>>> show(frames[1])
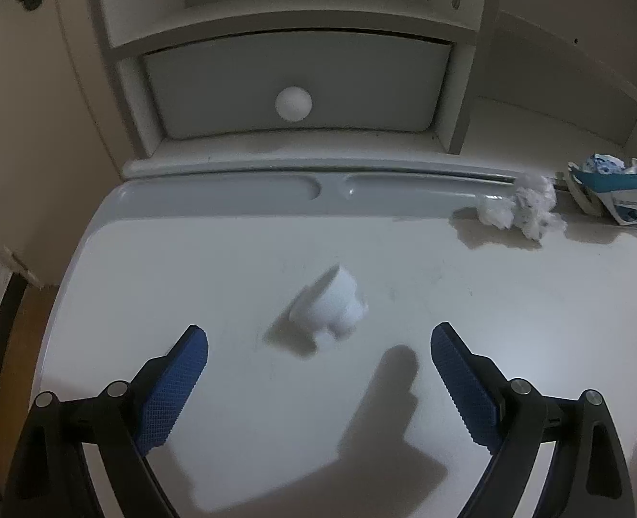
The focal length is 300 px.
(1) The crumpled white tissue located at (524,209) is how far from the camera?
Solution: 144 mm
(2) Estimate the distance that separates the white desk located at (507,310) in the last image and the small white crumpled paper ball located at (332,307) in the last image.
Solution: 99 mm
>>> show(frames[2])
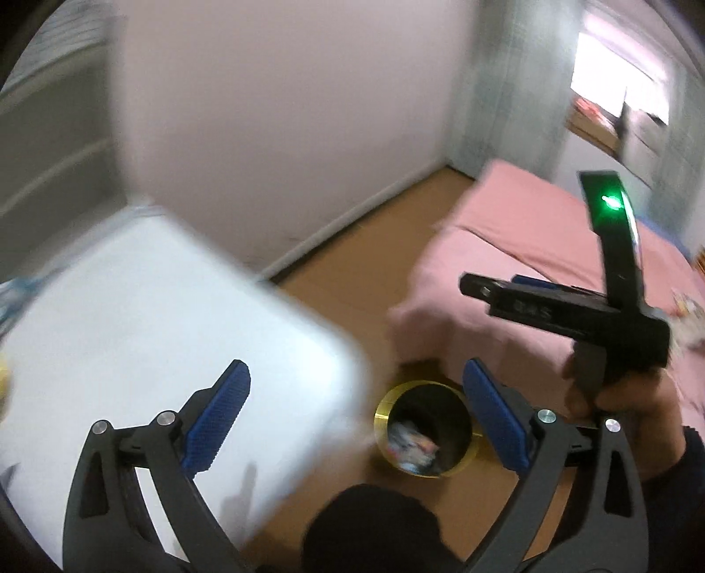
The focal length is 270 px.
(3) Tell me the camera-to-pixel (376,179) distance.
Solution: 1374 mm
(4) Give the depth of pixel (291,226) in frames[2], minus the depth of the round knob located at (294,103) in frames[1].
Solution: 808 mm
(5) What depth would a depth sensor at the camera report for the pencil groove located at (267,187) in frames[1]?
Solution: 182 mm
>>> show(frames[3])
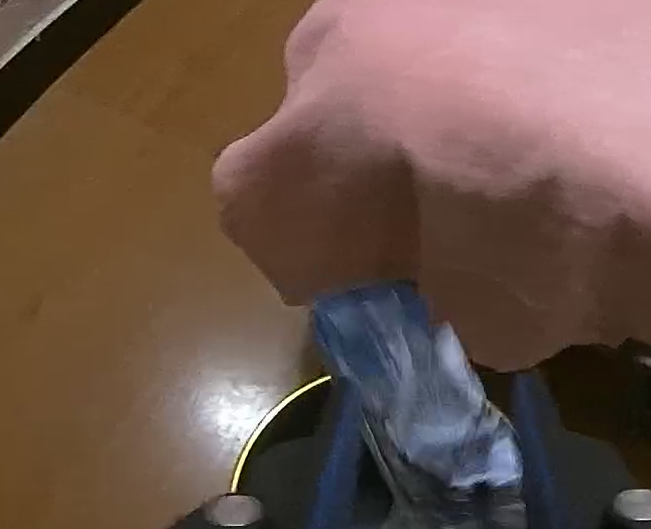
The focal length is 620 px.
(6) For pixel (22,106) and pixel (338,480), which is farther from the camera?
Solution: Pixel (22,106)
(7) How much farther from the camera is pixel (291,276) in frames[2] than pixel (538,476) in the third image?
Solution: 1042 mm
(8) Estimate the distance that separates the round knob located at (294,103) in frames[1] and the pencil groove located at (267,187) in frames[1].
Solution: 62 mm
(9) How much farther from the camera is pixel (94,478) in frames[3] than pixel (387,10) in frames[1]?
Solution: 494 mm
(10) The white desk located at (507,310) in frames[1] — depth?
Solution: 132 mm
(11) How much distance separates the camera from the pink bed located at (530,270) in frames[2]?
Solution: 703 mm
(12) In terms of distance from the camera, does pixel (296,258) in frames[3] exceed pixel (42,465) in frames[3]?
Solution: No
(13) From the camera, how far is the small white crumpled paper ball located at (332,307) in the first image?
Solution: 110 mm
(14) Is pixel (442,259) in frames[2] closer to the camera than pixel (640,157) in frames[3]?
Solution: No
